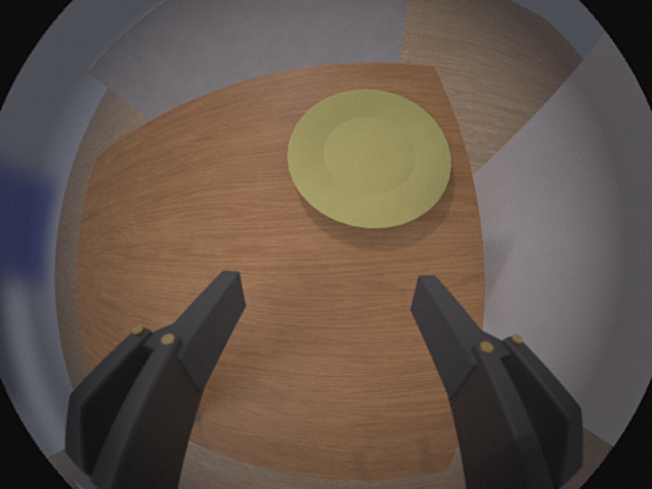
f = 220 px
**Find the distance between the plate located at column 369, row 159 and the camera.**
27.7 centimeters.

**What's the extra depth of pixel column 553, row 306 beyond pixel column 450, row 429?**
11.6 centimeters.

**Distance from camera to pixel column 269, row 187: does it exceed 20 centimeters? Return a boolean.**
True

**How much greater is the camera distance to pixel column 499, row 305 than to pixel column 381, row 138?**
31.6 centimeters.

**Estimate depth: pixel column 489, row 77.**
89.6 centimeters.

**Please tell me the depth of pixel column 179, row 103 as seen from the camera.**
63.7 centimeters.

